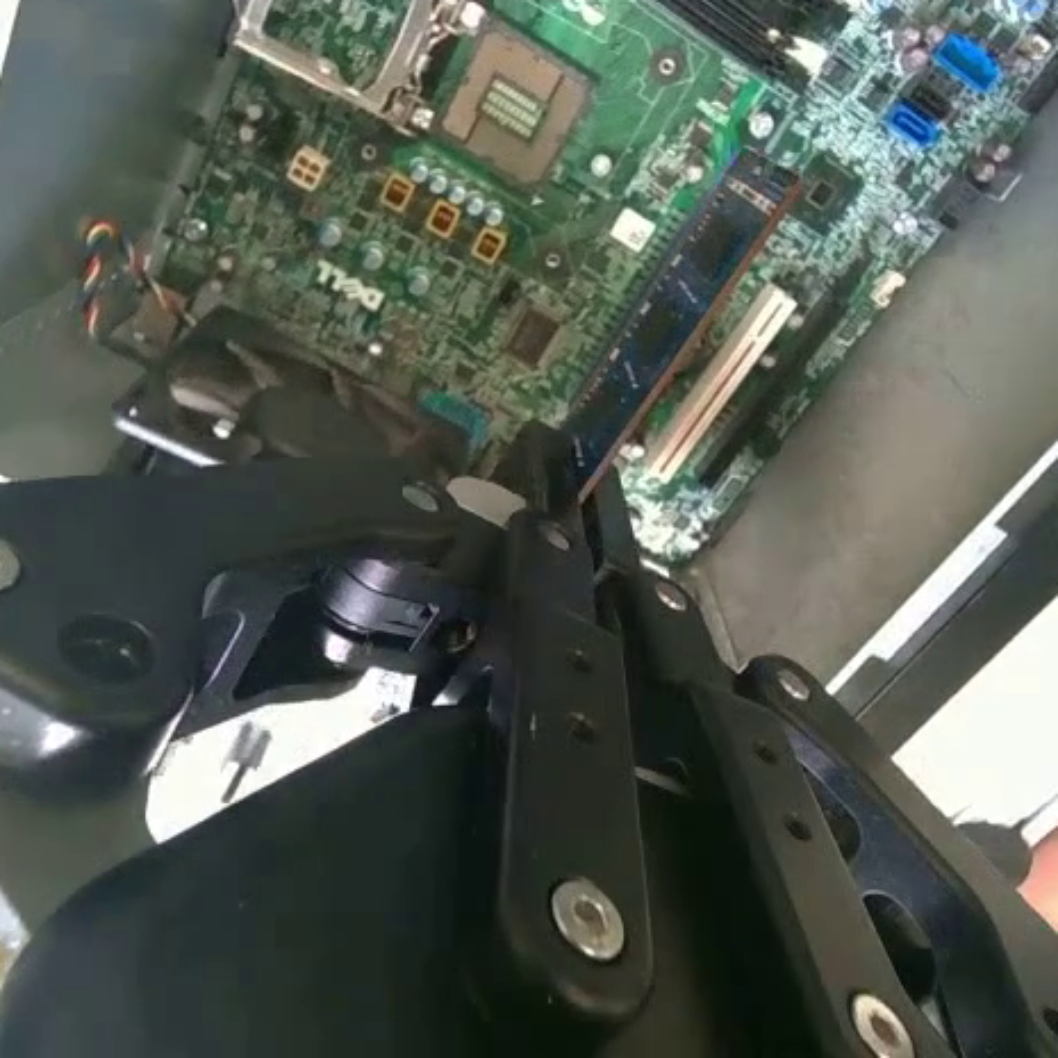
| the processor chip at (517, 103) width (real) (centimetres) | 3.9 |
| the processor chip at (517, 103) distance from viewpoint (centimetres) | 30.8 |
